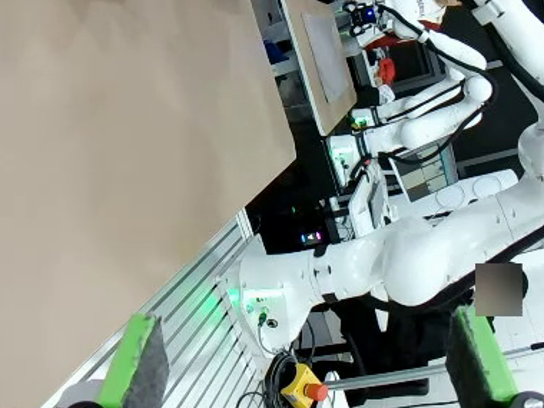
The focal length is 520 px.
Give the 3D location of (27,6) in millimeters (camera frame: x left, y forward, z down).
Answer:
(230, 422, -179)

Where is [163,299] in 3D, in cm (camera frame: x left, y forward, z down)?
(16.9, 78.7, 14.9)

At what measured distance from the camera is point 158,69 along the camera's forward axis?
64.2 centimetres

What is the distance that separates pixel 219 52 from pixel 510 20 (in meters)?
0.484

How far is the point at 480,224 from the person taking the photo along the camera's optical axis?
84.9 cm

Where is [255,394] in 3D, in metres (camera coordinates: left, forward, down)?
(0.036, 0.979, 0.375)

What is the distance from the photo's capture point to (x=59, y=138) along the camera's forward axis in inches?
17.41

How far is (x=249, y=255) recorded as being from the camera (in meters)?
1.049

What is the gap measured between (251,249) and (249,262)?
55 mm

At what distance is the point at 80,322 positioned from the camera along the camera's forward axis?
41.8cm

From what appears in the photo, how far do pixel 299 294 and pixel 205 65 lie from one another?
1.525ft

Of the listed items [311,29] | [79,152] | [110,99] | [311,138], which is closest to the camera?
[79,152]

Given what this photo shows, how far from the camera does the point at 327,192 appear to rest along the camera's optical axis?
6.710ft

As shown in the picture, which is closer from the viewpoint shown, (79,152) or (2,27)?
(2,27)

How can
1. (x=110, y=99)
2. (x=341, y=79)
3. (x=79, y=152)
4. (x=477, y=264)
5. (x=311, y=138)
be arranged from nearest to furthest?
(x=79, y=152) → (x=110, y=99) → (x=477, y=264) → (x=311, y=138) → (x=341, y=79)

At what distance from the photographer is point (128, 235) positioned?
0.514 metres

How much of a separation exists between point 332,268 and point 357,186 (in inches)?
52.30

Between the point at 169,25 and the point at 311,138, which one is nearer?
the point at 169,25

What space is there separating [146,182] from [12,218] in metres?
0.210

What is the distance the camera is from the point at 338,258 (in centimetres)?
96.4

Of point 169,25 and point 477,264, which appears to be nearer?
point 169,25

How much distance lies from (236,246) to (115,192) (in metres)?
0.566

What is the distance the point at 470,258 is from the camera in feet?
2.806
